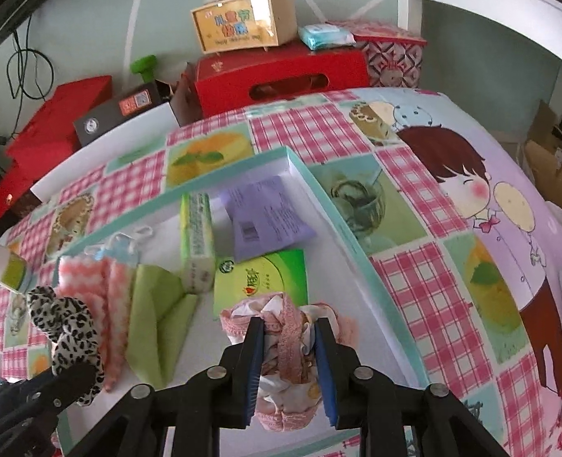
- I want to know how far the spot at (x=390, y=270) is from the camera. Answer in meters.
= 0.177
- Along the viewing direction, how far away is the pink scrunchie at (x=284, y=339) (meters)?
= 0.103
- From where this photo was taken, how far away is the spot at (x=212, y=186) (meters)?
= 0.236
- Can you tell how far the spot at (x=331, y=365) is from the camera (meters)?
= 0.077
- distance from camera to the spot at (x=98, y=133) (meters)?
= 0.353
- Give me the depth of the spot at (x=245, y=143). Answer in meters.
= 0.296
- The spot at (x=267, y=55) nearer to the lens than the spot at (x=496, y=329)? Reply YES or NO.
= NO
